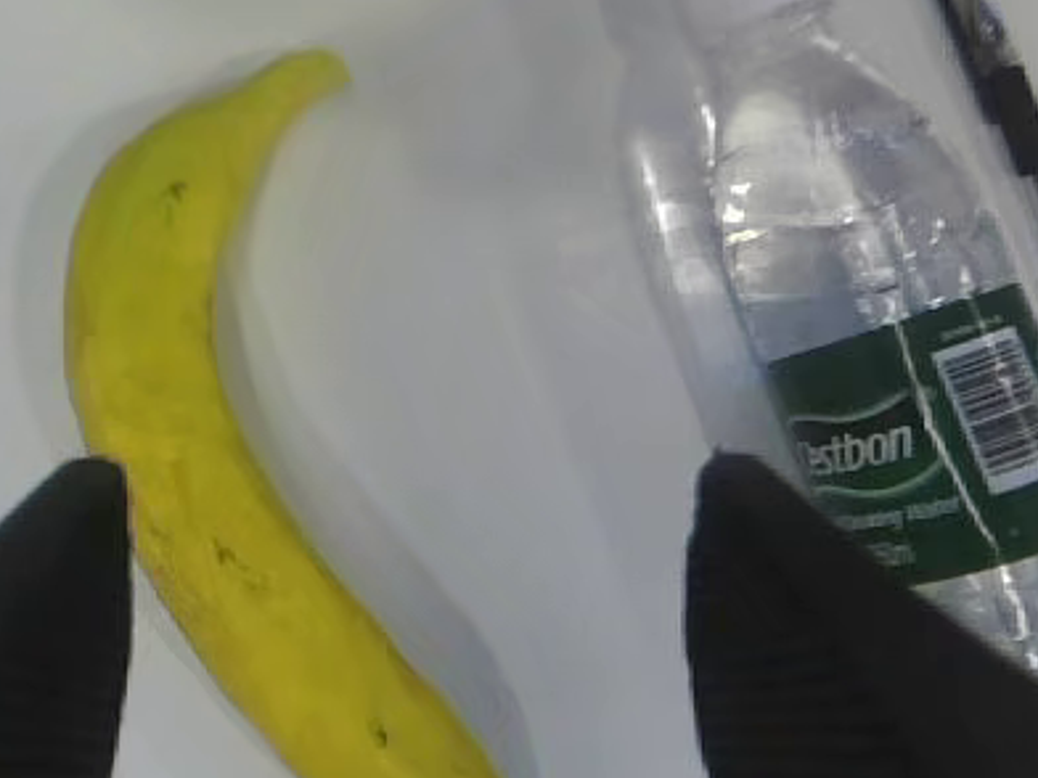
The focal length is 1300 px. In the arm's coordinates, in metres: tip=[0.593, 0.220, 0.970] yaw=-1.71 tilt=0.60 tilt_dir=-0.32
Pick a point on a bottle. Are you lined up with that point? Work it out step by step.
Bottle: at (893, 385)
Going straight down, the gripper lands at: (303, 521)
Gap right in the picture ≈ 0.123 m
Gap up in the picture ≈ 0.029 m
Picture right, in the arm's axes = (cos(yaw), sin(yaw)) = (cos(-1.71), sin(-1.71)) = (-0.139, -0.990)
Picture up, in the arm's axes = (-sin(yaw), cos(yaw)) = (0.990, -0.139)
Move = gap right * picture right + gap up * picture up = 0.123 * (-0.139, -0.990) + 0.029 * (0.990, -0.139) = (0.012, -0.126) m
Target = tip + move = (0.593, 0.220) + (0.012, -0.126) = (0.605, 0.094) m
Distance to move = sqrt(0.012^2 + (-0.126)^2) = 0.127 m
Lined up (within 0.02 m)? 0.127 >= 0.02, so no
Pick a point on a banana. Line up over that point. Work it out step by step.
Banana: at (205, 435)
Going straight down, the gripper lands at: (303, 521)
Gap right in the picture ≈ -0.022 m
Gap up in the picture ≈ 0.018 m
Picture right, in the arm's axes = (cos(yaw), sin(yaw)) = (cos(-1.71), sin(-1.71)) = (-0.139, -0.990)
Picture up, in the arm's axes = (-sin(yaw), cos(yaw)) = (0.990, -0.139)
Move = gap right * picture right + gap up * picture up = -0.022 * (-0.139, -0.990) + 0.018 * (0.990, -0.139) = (0.021, 0.019) m
Target = tip + move = (0.593, 0.220) + (0.021, 0.019) = (0.614, 0.239) m
Distance to move = sqrt(0.021^2 + 0.019^2) = 0.028 m
Lined up to begin with (within 0.02 m)? 0.028 >= 0.02, so no
